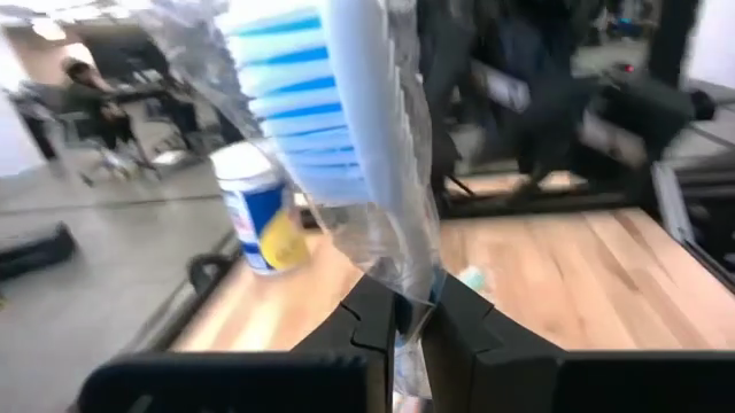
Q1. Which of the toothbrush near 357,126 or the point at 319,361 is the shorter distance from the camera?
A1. The point at 319,361

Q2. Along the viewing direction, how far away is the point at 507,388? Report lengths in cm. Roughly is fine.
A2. 5 centimeters

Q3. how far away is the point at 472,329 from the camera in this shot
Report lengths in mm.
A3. 66 millimeters

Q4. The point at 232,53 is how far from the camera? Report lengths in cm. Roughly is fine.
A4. 7 centimeters

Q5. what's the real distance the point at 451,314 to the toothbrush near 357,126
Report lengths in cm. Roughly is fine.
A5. 4 centimeters

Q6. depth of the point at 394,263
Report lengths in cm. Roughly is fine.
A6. 8 centimeters

